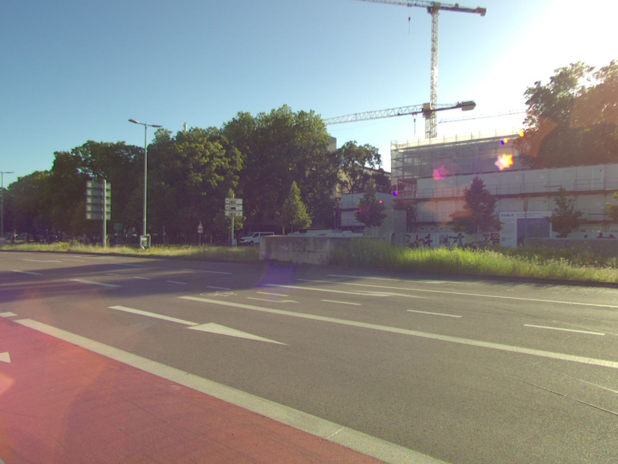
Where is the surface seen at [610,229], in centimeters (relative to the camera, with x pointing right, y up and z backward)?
(2897, 29, -4132)

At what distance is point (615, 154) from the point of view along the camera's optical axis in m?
51.3

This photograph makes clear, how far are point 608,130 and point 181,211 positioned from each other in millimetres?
57304

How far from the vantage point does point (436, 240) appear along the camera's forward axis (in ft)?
167

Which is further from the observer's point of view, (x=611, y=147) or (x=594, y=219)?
(x=611, y=147)

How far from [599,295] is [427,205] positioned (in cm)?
4530

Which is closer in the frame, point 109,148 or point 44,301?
point 44,301

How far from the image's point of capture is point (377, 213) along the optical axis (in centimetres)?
3491

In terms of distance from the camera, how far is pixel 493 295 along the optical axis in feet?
30.6

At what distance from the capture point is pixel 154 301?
31.7 feet

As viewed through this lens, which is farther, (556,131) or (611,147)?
(556,131)

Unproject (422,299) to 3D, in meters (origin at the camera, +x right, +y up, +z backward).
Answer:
(2.35, -1.36, -8.92)

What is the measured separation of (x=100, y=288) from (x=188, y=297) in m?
3.43

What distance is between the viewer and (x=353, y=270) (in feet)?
50.2

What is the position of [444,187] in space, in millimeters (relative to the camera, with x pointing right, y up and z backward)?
(16334, 5144, -51824)

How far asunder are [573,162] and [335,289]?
50755 millimetres

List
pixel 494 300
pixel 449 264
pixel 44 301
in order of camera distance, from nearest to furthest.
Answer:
pixel 494 300, pixel 44 301, pixel 449 264

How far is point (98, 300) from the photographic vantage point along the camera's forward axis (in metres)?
9.70

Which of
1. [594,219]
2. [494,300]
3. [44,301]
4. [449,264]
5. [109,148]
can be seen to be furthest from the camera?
[109,148]

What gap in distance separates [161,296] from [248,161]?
71202 millimetres

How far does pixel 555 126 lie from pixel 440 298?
52407mm

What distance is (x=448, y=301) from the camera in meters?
8.71

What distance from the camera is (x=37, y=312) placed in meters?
8.38
